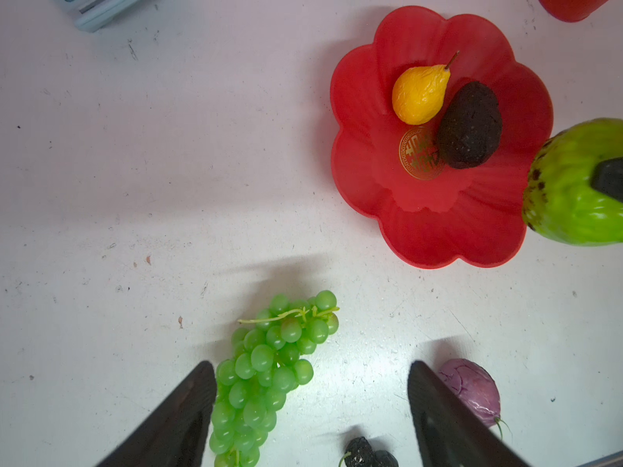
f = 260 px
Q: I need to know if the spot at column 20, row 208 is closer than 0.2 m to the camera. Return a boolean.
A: false
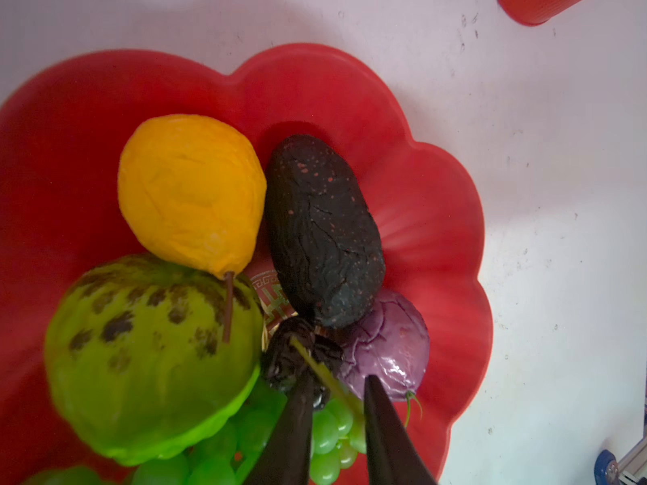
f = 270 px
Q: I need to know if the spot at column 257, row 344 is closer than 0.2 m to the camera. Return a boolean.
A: true
